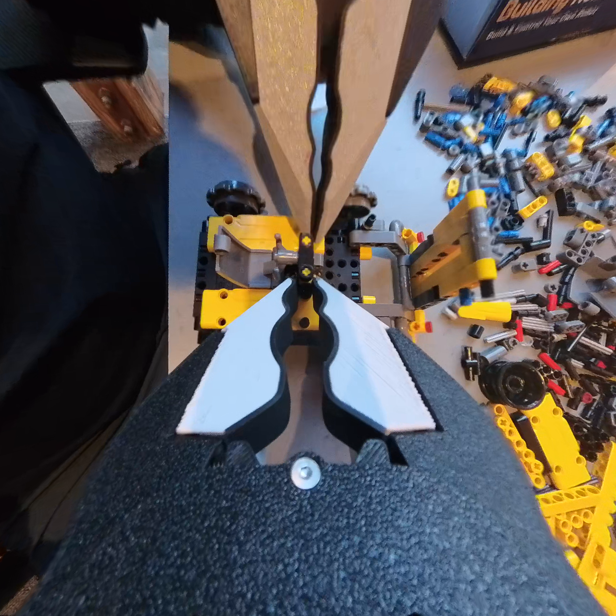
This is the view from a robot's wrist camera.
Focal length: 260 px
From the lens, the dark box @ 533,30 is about 0.22 metres away.
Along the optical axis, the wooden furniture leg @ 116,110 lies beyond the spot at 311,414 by 0.68 metres.
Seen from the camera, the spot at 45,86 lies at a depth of 1.00 metres.
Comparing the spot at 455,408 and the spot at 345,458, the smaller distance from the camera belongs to the spot at 455,408.
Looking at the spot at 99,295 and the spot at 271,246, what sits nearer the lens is the spot at 271,246.
